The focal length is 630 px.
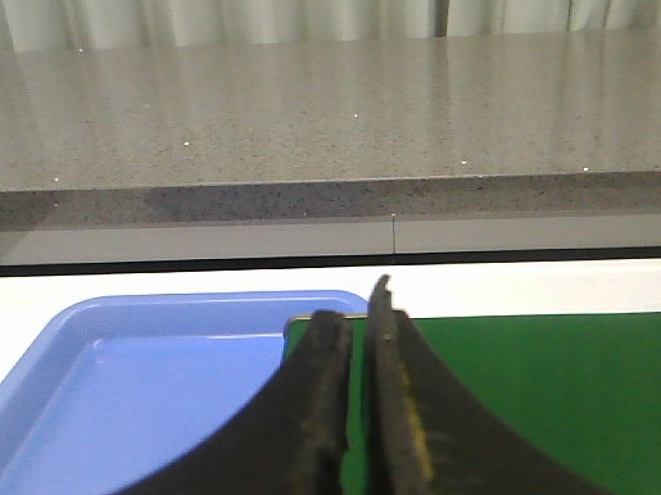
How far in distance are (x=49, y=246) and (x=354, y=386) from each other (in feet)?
1.504

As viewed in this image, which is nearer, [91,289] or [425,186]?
[425,186]

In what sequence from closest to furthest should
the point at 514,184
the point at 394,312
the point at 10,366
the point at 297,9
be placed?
the point at 394,312
the point at 10,366
the point at 514,184
the point at 297,9

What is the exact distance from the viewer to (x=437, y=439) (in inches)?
2.89

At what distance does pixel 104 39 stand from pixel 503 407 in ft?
3.470

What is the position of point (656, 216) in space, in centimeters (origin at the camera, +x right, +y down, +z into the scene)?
(30.9, -3.0, 58.5)

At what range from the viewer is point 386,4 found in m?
1.113

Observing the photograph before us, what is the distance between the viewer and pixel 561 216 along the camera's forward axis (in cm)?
59.2

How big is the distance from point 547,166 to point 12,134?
2.016ft

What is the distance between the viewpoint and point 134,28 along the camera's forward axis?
1.172 metres

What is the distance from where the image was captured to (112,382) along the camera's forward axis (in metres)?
0.504

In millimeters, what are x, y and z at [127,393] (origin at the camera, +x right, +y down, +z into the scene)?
(-152, 108, 492)

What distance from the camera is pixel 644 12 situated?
3.572ft

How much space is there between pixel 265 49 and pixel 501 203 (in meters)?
0.666

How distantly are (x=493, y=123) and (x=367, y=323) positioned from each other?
2.082 ft

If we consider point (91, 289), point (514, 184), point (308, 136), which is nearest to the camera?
point (514, 184)

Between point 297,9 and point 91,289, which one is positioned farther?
point 297,9

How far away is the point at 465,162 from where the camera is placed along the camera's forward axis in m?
0.609

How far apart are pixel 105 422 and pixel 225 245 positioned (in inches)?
8.49

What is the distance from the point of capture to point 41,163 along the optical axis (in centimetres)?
67.4

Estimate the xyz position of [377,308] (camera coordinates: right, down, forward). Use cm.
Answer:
(0.9, 1.1, 11.5)

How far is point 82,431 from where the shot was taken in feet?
1.513
